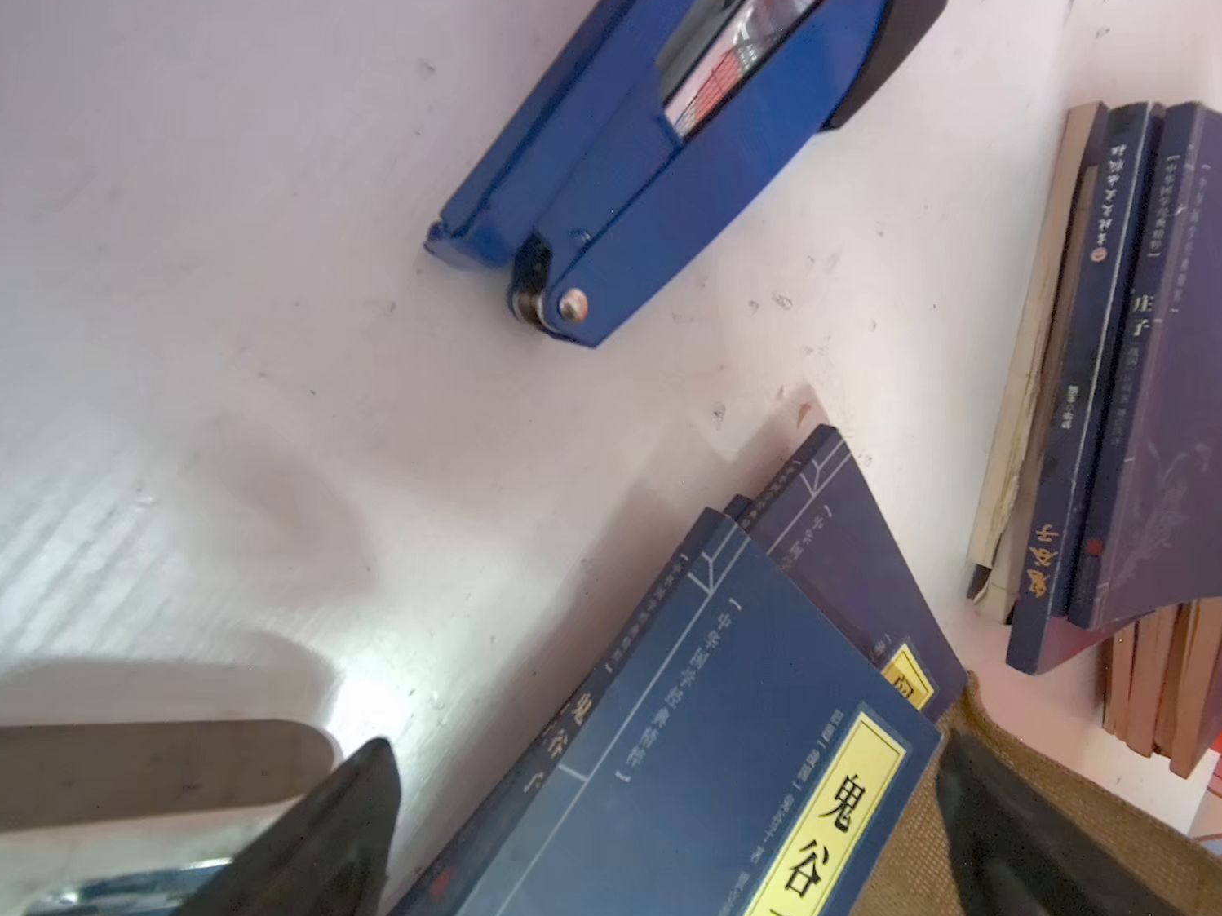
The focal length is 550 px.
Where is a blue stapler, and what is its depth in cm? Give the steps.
Pixel: (699, 75)
Opposite edges: (587, 19), (765, 184)
Apparent span = √((765 - 587)² + (184 - 19)²) = 243 px
Real span ≈ 4.8 cm
Distance from the camera = focal length · real span / apparent span = 550 · 4.8 / 243 = 10.9 cm
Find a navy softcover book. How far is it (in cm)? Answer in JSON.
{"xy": [814, 520], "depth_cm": 16.7}
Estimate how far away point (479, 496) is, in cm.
13.0
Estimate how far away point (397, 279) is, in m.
0.11
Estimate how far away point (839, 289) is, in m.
0.18
